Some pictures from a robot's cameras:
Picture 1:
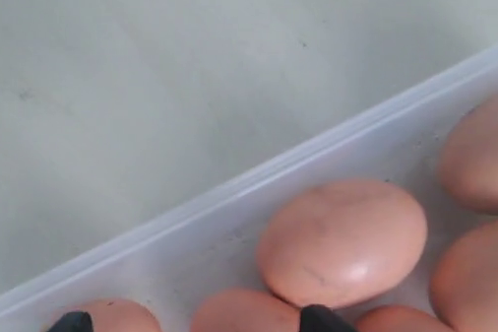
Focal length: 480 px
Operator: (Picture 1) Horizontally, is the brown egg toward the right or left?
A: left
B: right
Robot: B: right
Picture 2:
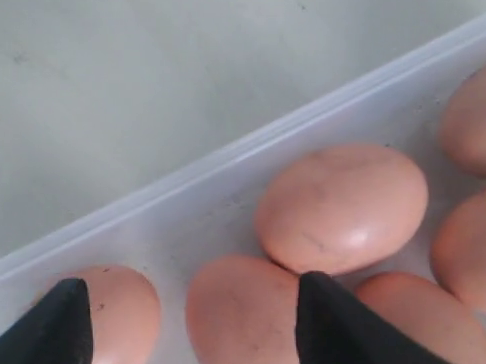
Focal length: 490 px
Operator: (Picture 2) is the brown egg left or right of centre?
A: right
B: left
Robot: A: right
